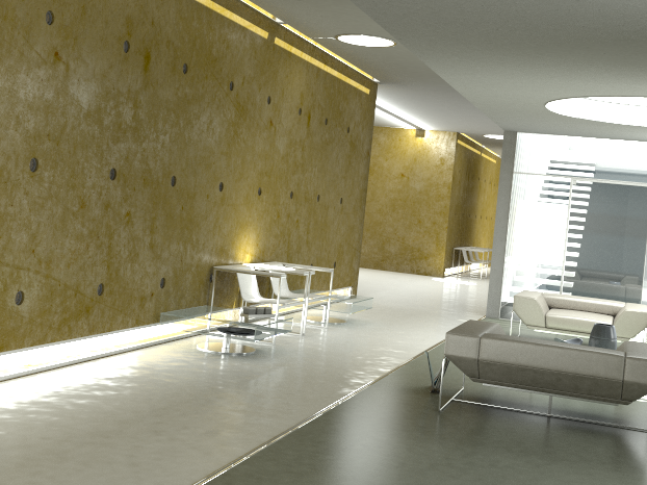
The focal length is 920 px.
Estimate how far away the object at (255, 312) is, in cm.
842.4
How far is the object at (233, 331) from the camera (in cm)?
808.1
